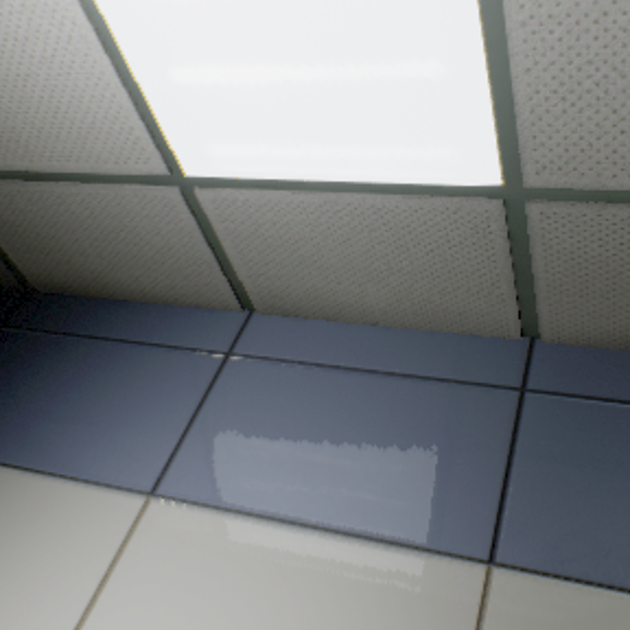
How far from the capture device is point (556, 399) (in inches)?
78.1

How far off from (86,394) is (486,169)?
62.6 inches

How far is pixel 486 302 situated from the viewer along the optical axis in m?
2.07

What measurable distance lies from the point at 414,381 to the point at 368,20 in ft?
3.67

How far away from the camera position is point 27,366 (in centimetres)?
273

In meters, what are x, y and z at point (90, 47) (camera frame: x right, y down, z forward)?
(-0.57, -0.70, 1.85)

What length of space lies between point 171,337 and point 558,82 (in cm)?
168

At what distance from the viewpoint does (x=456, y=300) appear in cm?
211

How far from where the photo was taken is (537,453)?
190 centimetres

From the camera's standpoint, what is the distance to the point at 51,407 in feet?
8.41

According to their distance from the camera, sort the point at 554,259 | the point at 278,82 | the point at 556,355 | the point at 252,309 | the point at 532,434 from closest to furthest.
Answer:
the point at 278,82, the point at 554,259, the point at 532,434, the point at 556,355, the point at 252,309

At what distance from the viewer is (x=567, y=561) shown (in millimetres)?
1711

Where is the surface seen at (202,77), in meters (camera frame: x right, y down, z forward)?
(-0.28, -0.61, 1.79)

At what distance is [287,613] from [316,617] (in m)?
0.07

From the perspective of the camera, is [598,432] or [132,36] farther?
[598,432]

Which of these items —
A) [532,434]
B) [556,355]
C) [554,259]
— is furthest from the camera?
[556,355]

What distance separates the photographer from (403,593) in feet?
5.90

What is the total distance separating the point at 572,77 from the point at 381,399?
114 centimetres

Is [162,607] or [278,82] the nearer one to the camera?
[278,82]

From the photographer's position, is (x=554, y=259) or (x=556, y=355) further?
(x=556, y=355)

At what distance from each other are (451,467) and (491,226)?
0.67m

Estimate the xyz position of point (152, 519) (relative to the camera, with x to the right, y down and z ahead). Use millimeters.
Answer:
(-432, 552, 2160)

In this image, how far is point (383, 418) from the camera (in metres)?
2.13
